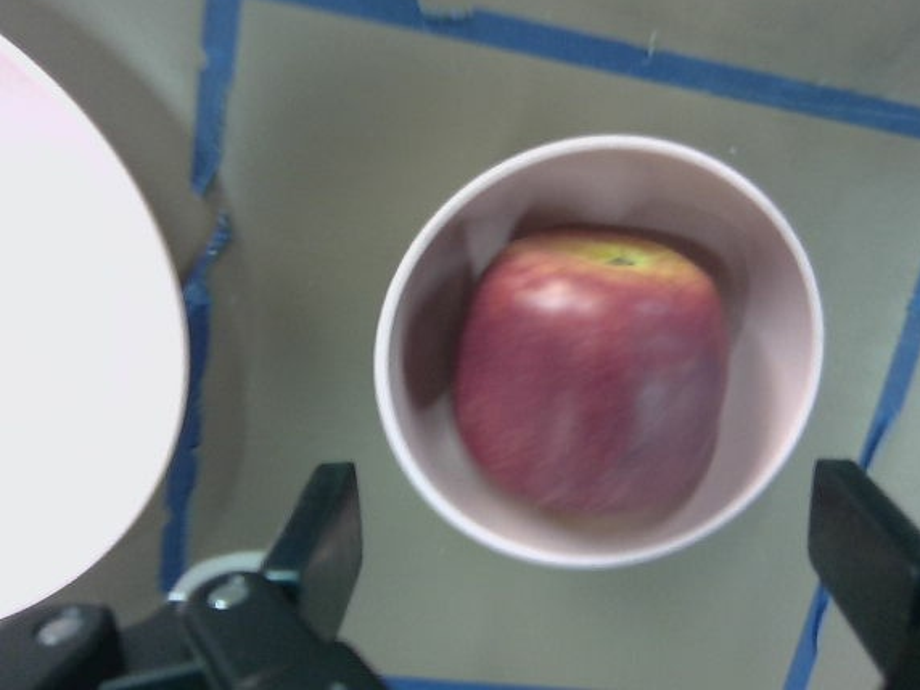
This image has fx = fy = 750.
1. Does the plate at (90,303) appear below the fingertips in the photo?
No.
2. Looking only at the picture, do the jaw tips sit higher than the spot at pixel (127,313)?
No.
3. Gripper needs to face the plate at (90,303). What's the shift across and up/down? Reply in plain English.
14.3 centimeters left and 2.4 centimeters up in the gripper's frame.
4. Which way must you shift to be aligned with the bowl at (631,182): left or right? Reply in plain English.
Hmm, right.
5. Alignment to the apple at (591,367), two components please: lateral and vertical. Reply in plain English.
Translate 0.3 centimeters right and 1.7 centimeters up.
